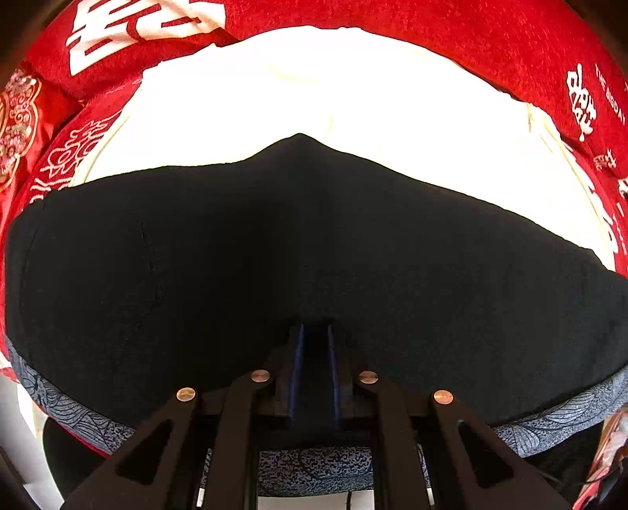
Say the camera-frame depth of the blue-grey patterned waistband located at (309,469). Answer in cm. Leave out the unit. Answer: 9.3
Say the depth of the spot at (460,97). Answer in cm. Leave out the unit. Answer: 21.7
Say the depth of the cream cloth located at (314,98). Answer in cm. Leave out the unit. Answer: 20.0
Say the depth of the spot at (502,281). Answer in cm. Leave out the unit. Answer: 14.5
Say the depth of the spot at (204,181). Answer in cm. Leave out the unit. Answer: 14.1
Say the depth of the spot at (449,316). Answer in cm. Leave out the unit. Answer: 13.4
